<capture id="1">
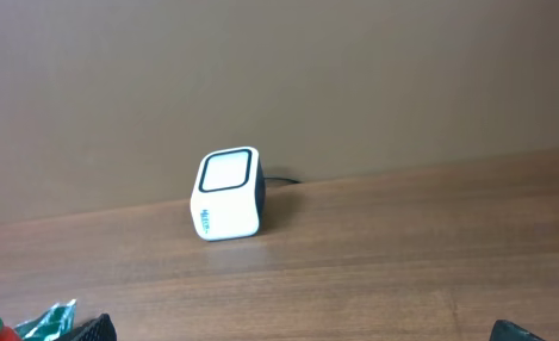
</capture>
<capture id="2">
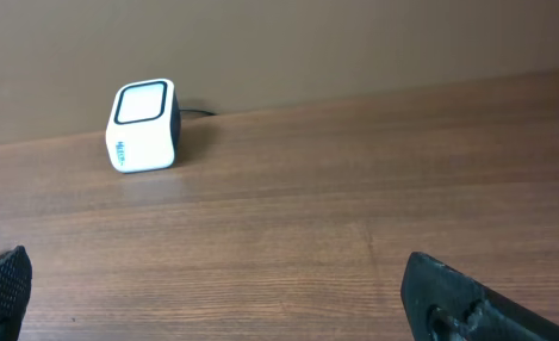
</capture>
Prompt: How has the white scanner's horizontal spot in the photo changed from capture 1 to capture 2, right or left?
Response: left

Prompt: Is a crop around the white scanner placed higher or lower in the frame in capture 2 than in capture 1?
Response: higher

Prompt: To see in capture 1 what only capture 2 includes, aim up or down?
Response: down

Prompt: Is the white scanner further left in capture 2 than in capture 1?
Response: yes

